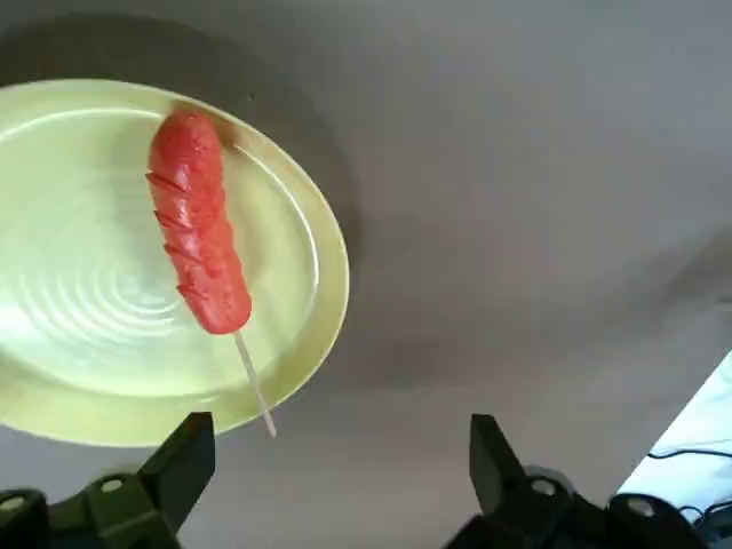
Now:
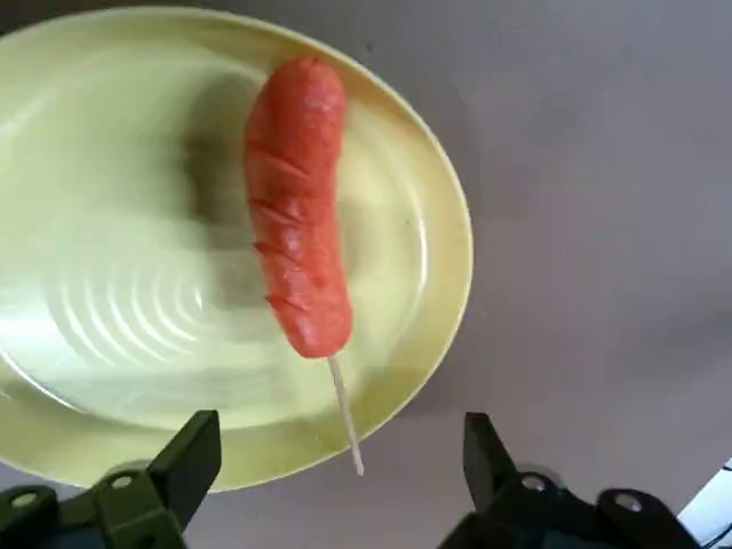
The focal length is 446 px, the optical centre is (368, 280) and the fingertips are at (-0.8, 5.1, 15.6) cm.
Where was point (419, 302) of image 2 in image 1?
[315, 294]
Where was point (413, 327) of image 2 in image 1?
[313, 313]
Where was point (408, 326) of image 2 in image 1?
[309, 312]
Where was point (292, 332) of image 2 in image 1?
[197, 313]
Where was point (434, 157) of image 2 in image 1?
[303, 180]
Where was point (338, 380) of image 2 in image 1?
[246, 353]
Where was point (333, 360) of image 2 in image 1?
[238, 337]
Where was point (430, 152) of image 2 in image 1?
[300, 177]
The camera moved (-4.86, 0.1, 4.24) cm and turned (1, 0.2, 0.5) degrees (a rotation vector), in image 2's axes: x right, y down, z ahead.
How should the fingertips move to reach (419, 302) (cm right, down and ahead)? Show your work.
Same point in image 1: (315, 294)
Lens distortion: small
Without the rotation = (315, 294) rotated by (-1, -0.2, -0.5) degrees = (314, 302)
Shift in x = 314 − 419 = -105 px
Pixels from centre = 314 − 368 = -54 px
Depth = (focal length × move right − pixels from centre × move ahead) ÷ shift = (446 × (-4.86) − (-54) × 4.24) ÷ (-105) = (-2167.56 − (-228.96)) ÷ (-105) = -1938.6 ÷ (-105) = 18.5 cm
Right of the camera = (x − centre x) × depth ÷ focal length = (419 − 368) × 18.5 ÷ 446 = 2.1 cm
Down from the camera = (y − centre y) × depth ÷ focal length = (302 − 280) × 18.5 ÷ 446 = 0.9 cm
Offset = (right, down, depth) − fingertips = (2.1, 0.9, 18.5) − (-0.8, 5.1, 15.6) = (2.9, -4.2, 2.9) cm
Between the fingers? no
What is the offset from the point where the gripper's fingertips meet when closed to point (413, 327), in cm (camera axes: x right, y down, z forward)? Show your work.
Same point in image 1: (313, 313)
Lens distortion: small
Without the rotation = (313, 313) rotated by (-1, -0.2, -0.5) degrees = (312, 321)
Shift in x = 312 − 413 = -101 px
Pixels from centre = 312 − 368 = -56 px
Depth = (focal length × move right − pixels from centre × move ahead) ÷ shift = (446 × (-4.86) − (-56) × 4.24) ÷ (-101) = (-2167.56 − (-237.44)) ÷ (-101) = -1930.12 ÷ (-101) = 19.1 cm
Right of the camera = (x − centre x) × depth ÷ focal length = (413 − 368) × 19.1 ÷ 446 = 1.9 cm
Down from the camera = (y − centre y) × depth ÷ focal length = (327 − 280) × 19.1 ÷ 446 = 2.0 cm
Offset = (right, down, depth) − fingertips = (1.9, 2.0, 19.1) − (-0.8, 5.1, 15.6) = (2.7, -3.1, 3.5) cm
Between the fingers? no
